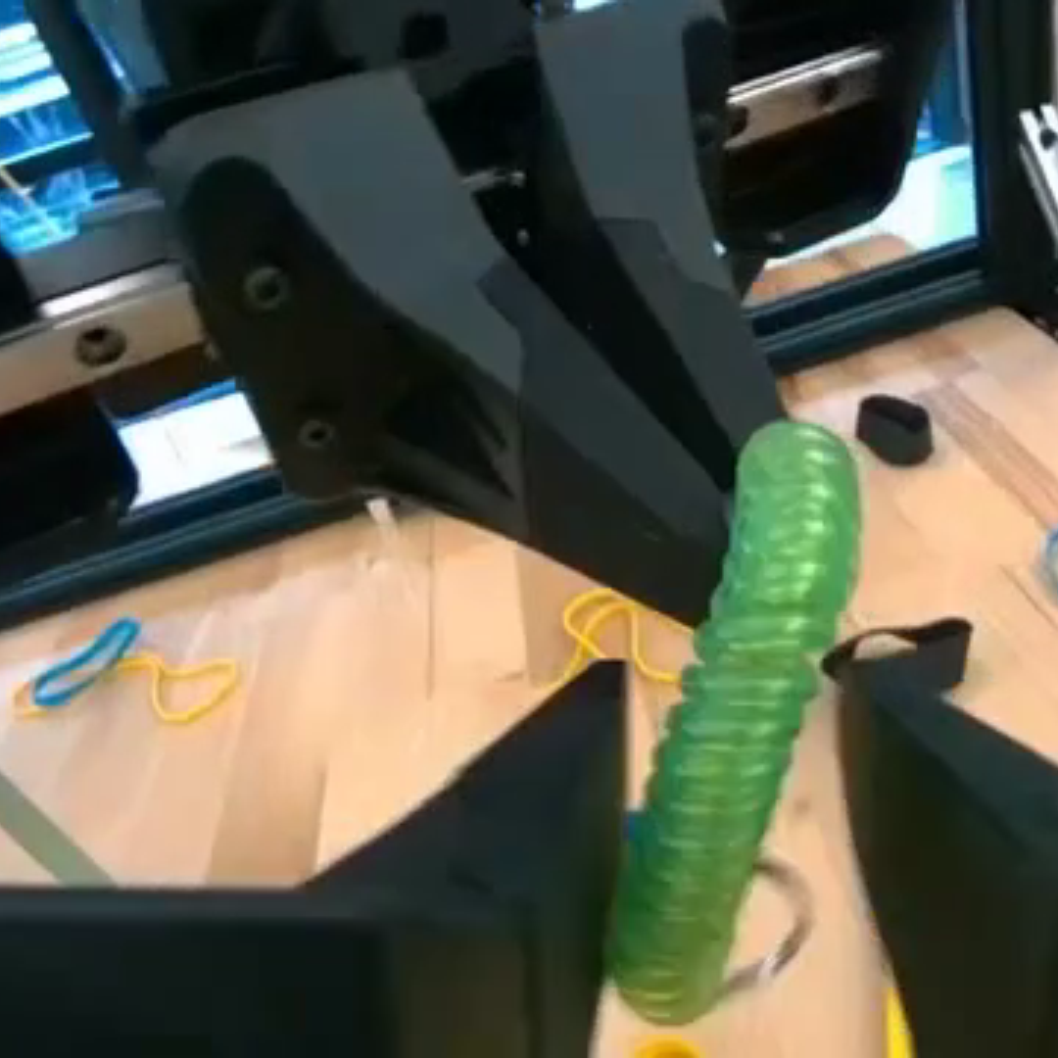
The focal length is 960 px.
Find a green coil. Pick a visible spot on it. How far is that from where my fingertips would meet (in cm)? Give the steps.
Where the fingertips would meet: pixel (731, 705), depth ≈ 11.0 cm
Green coil: pixel (747, 680), depth ≈ 8.6 cm
Ahead = object depth - fingertip depth = 8.6 - 11.0 = -2.4 cm
Right of the fingertips ≈ -0.1 cm
Down from the fingertips ≈ -0.6 cm
Total distance = sqrt(ahead^2 + right^2 + down^2) = sqrt((-2.4)^2 + (-0.1)^2 + (-0.6)^2) = 2.5 cm
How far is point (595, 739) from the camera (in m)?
0.083
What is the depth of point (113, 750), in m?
0.460
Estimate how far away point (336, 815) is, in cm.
38.7
